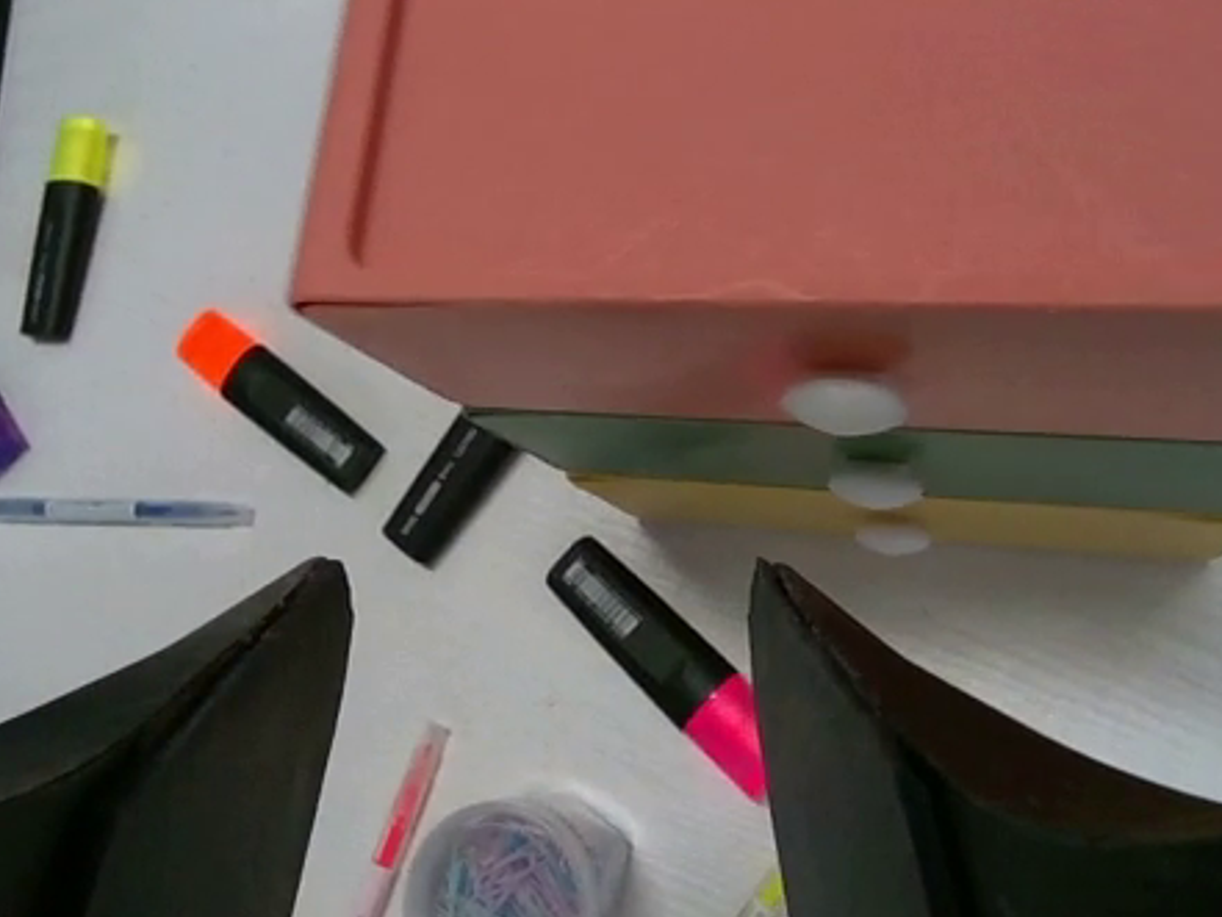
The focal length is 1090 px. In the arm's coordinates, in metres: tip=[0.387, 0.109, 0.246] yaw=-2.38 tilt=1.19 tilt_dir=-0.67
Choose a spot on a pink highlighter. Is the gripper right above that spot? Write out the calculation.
Pink highlighter: pixel (663, 641)
Where the gripper would land: (794, 702)
Error right in the image ≈ -0.041 m
Error up in the image ≈ 0.020 m
Image right, in the arm's axes = (cos(yaw), sin(yaw)) = (cos(-2.38), sin(-2.38)) = (-0.724, -0.690)
Image up, in the arm's axes = (-sin(yaw), cos(yaw)) = (0.690, -0.724)
Move = error right · image right + error up · image up = -0.041 · (-0.724, -0.690) + 0.020 · (0.690, -0.724) = (0.043, 0.014) m
Target = tip + move = (0.387, 0.109) + (0.043, 0.014) = (0.430, 0.123) m
Distance to move = √(0.043² + 0.014²) = 0.045 m
Lined up (within 0.02 m)? 0.045 ≥ 0.02, so no
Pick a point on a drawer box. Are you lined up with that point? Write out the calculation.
Drawer box: pixel (926, 37)
Where the gripper would land: (794, 702)
Error right in the image ≈ 0.055 m
Error up in the image ≈ 0.081 m
Image right, in the arm's axes = (cos(yaw), sin(yaw)) = (cos(-2.38), sin(-2.38)) = (-0.724, -0.690)
Image up, in the arm's axes = (-sin(yaw), cos(yaw)) = (0.690, -0.724)
Move = error right · image right + error up · image up = 0.055 · (-0.724, -0.690) + 0.081 · (0.690, -0.724) = (0.016, -0.097) m
Target = tip + move = (0.387, 0.109) + (0.016, -0.097) = (0.403, 0.012) m
Distance to move = √(0.016² + (-0.097)²) = 0.098 m
Lined up (within 0.02 m)? 0.098 ≥ 0.02, so no
